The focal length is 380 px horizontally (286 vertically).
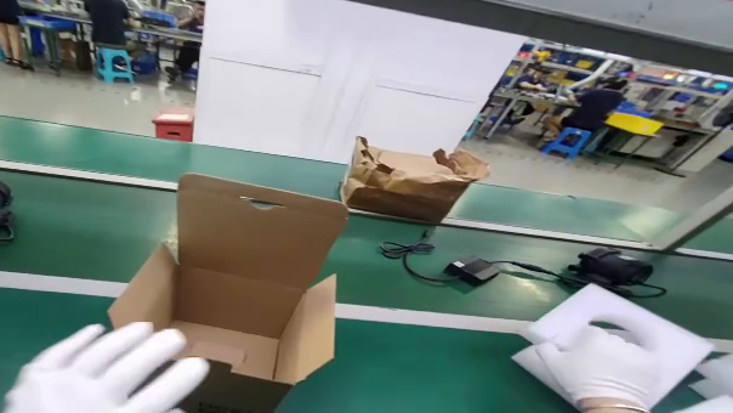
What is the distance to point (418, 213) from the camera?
1.04 m

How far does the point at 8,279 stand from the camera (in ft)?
1.32

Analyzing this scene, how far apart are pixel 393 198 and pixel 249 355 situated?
25.95 inches

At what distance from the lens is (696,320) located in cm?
154.8

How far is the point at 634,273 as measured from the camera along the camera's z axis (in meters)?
0.99

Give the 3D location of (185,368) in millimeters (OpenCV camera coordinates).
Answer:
(-115, 139, 211)

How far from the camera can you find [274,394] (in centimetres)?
35.4

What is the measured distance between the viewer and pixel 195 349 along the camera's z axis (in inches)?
16.21

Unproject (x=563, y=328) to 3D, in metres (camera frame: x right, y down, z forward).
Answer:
(0.257, 0.220, 0.566)

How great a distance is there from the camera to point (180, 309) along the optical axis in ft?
1.46

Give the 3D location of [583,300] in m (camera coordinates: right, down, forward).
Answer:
(0.293, 0.178, 0.603)

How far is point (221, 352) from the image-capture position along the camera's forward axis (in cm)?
42.4

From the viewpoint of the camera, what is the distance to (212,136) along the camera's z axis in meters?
1.90
